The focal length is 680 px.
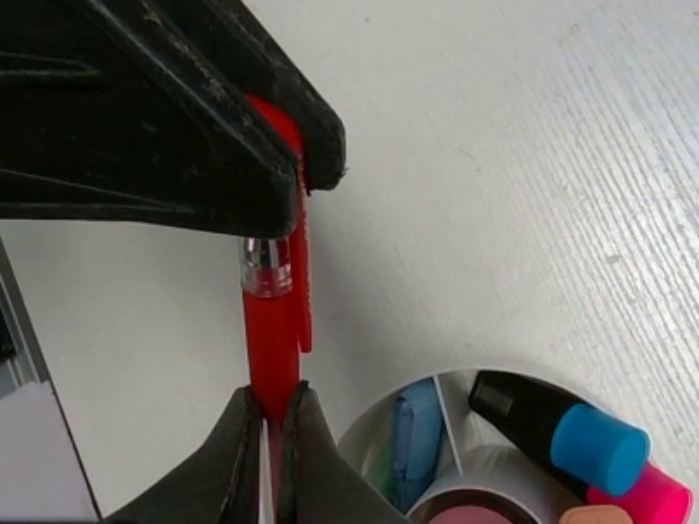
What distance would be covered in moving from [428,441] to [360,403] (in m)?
0.085

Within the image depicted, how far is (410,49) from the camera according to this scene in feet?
1.301

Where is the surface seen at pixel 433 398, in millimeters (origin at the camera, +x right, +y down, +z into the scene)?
(36, 59, 292)

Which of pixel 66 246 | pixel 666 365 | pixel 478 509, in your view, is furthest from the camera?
pixel 66 246

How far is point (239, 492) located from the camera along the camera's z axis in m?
0.086

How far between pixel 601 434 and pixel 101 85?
0.211m

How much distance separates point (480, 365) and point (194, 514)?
1.000ft

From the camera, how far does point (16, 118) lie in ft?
0.376

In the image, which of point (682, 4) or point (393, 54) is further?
point (393, 54)

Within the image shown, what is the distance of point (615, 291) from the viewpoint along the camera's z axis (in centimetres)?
35.1

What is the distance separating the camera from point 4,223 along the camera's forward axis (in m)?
0.476

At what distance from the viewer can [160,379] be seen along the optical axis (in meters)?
0.425

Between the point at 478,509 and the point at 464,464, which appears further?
the point at 464,464

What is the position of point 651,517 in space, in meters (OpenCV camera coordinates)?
(0.104, 0.089, 0.232)

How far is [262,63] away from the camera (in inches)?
4.45

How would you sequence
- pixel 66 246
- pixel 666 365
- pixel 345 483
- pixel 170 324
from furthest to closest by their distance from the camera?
pixel 66 246 → pixel 170 324 → pixel 666 365 → pixel 345 483

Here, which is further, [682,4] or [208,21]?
[682,4]

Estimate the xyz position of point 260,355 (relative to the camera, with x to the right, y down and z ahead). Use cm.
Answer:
(-1.8, 1.9, 13.3)

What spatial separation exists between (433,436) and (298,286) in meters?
0.193

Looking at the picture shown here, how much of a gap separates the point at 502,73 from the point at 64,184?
1.003 ft

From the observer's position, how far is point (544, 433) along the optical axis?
0.882 ft

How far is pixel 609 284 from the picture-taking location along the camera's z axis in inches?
13.86
